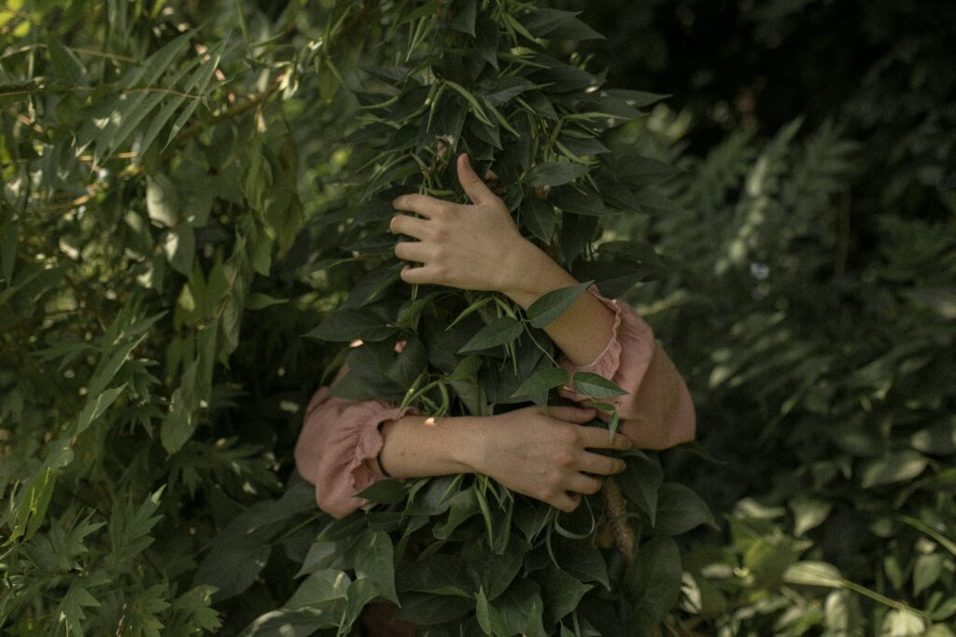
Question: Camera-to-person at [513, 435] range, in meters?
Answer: 1.57

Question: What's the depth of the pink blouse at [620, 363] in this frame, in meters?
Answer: 1.61

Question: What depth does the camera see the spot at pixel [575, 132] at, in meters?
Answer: 1.59

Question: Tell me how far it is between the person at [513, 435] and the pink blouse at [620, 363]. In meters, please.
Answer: 0.15

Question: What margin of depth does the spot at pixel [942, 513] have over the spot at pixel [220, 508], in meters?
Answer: 0.36

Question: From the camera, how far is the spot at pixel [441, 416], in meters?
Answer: 1.60

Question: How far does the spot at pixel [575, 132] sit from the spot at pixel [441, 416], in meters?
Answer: 0.35

